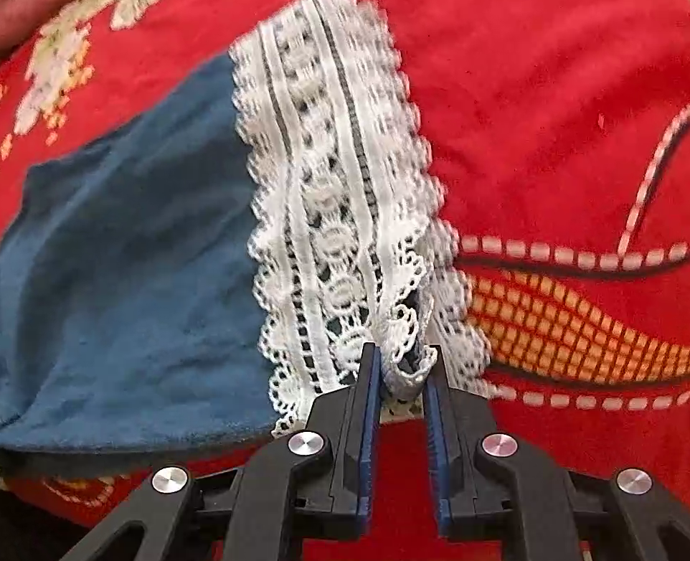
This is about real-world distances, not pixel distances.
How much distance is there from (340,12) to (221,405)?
18.3 cm

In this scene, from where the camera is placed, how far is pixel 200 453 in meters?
0.161

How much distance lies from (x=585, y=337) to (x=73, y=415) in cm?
23.5

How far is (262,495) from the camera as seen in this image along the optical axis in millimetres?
67

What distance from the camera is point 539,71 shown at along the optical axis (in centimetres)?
14.9

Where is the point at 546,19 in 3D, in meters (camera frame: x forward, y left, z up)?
(0.156, -0.087, 0.116)

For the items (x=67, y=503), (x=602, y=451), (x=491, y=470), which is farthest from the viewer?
(x=67, y=503)

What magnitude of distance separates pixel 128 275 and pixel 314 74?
133 millimetres

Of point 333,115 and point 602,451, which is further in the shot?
point 333,115

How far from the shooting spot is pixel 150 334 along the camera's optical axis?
0.185m

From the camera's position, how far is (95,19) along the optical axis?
1.400 feet

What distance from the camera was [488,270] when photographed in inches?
5.48

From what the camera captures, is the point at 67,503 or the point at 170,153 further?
the point at 67,503

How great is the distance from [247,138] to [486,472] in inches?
6.37

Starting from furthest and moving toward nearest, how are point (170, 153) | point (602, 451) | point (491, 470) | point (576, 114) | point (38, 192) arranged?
point (38, 192)
point (170, 153)
point (576, 114)
point (602, 451)
point (491, 470)

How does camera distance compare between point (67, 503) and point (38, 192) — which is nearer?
point (67, 503)

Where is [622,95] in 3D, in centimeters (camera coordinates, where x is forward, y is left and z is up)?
(13.2, -10.4, 7.0)

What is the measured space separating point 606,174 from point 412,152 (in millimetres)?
70

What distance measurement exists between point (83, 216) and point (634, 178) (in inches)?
10.07

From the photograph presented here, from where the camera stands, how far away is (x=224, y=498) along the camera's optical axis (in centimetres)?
7.2

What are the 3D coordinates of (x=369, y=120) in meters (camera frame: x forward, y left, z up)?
(0.159, -0.008, 0.061)

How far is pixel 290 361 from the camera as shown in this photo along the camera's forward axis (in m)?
0.147

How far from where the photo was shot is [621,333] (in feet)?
0.390
